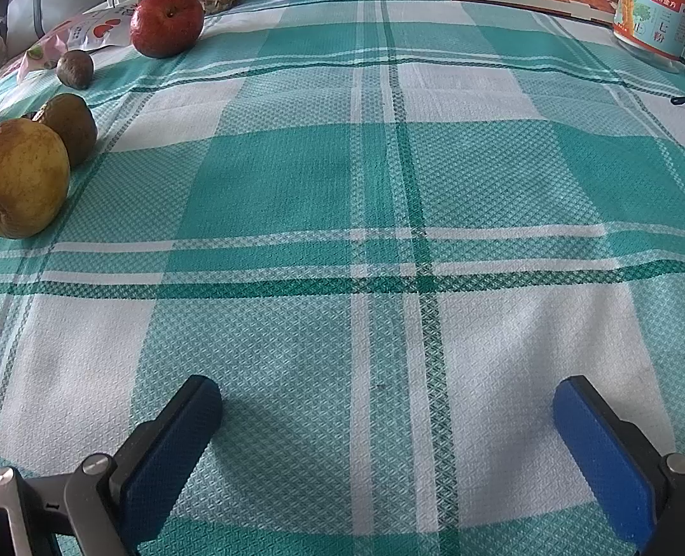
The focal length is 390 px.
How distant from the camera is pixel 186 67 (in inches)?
10.39

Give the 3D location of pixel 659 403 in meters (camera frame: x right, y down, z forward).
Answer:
(0.103, 0.043, 0.093)

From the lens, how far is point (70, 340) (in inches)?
5.10

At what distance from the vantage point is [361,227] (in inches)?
5.81

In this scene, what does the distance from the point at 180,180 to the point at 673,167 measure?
0.27 meters

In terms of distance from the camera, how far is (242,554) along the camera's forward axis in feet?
0.28

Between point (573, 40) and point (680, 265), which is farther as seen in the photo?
point (573, 40)

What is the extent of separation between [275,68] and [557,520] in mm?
284

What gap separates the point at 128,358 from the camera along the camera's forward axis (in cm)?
12.4

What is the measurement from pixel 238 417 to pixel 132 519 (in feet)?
0.17

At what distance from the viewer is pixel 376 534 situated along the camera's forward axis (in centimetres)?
8.7

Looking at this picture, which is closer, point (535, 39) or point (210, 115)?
point (210, 115)

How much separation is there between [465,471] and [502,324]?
49 millimetres

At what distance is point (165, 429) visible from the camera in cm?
8.3

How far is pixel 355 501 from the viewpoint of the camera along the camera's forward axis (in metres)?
0.09

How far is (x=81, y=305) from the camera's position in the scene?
0.455ft

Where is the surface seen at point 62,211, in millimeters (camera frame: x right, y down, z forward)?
(-158, -35, 176)

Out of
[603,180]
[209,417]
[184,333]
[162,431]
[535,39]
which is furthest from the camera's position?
[535,39]

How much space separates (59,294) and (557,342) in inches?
7.89

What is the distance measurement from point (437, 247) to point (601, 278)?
65 millimetres

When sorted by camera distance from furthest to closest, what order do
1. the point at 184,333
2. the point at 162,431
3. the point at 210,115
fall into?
the point at 210,115, the point at 184,333, the point at 162,431

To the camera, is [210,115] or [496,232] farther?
[210,115]

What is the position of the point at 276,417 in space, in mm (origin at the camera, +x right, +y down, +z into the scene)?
(-20, 41, 110)
